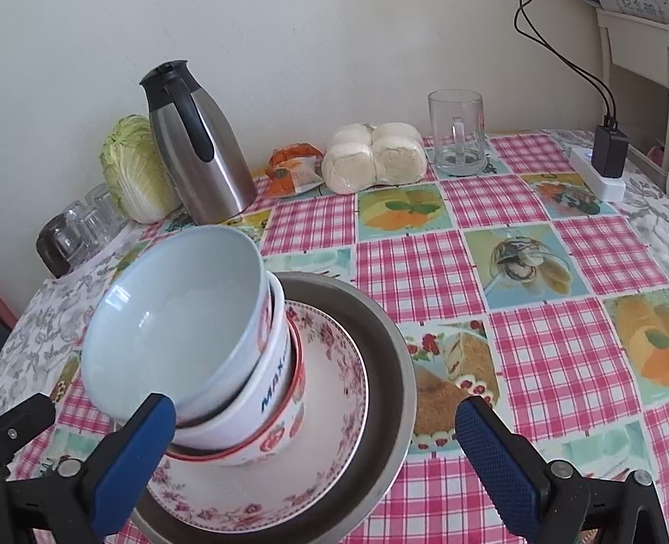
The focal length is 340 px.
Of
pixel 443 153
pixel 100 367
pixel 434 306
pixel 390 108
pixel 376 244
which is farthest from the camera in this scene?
pixel 390 108

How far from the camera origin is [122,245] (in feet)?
1.884

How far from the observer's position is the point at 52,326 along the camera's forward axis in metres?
0.435

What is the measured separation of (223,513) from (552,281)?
1.118ft

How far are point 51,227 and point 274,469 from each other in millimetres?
693

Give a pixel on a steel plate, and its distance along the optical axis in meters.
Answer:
(389, 383), 0.194 meters

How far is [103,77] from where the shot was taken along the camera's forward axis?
1.678ft

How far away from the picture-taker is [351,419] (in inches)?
7.52

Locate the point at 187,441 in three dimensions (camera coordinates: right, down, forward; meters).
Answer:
(-0.062, 0.072, 0.121)

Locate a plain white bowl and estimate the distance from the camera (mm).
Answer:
(174, 316), 178 mm

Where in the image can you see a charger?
[605, 163]

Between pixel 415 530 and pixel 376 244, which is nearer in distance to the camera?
pixel 415 530

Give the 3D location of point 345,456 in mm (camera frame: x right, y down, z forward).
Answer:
(7, 101, 166)

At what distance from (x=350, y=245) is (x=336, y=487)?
28.4 cm

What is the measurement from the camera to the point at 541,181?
0.406 meters

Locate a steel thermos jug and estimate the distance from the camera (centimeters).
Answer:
[202,147], 40.5 centimeters

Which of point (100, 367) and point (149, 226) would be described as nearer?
point (100, 367)

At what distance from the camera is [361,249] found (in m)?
0.383

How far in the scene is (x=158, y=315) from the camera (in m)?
0.180

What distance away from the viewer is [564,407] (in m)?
0.196

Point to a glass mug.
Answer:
(458,136)

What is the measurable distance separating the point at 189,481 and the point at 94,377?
4.19 inches
